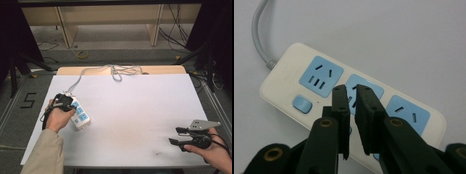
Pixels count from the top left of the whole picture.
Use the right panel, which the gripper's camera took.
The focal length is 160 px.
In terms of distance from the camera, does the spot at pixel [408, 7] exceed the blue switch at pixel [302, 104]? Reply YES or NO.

YES

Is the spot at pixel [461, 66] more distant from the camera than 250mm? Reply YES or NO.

NO

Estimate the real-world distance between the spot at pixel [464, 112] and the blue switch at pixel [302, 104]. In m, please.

0.159m

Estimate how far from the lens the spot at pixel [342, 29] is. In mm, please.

202mm

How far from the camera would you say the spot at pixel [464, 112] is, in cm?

16.4cm

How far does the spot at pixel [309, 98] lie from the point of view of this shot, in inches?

5.7in

